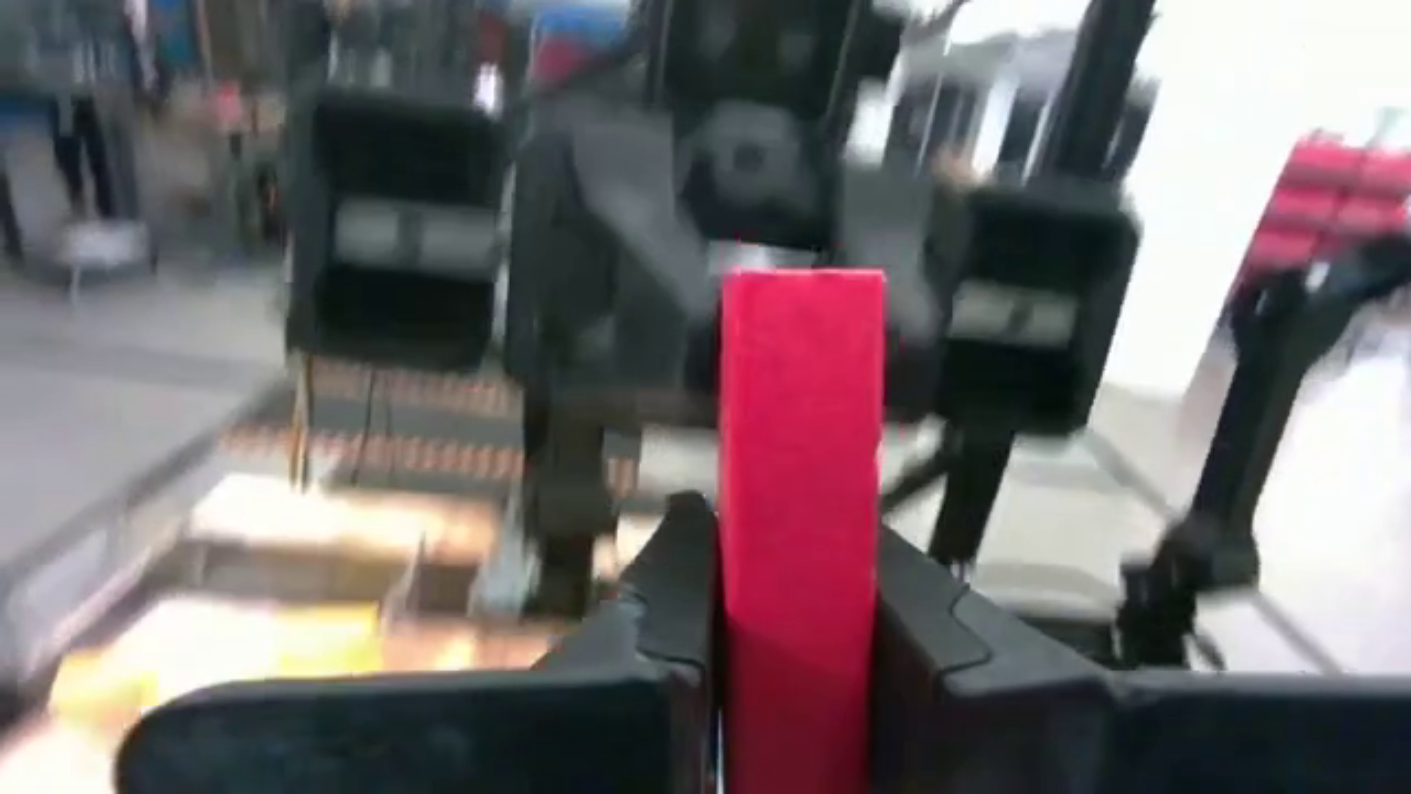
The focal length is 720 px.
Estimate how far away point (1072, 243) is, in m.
0.169
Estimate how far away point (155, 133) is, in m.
4.121
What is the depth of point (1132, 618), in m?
0.733
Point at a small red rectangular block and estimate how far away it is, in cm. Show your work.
Location: (805, 316)
Endpoints: (722, 532), (876, 532)
Apparent size = 876 - 722 = 154 px
Real size ≈ 1.6 cm
Distance from the camera = focal length * real size / apparent size = 720 * 1.6 / 154 = 7.5 cm
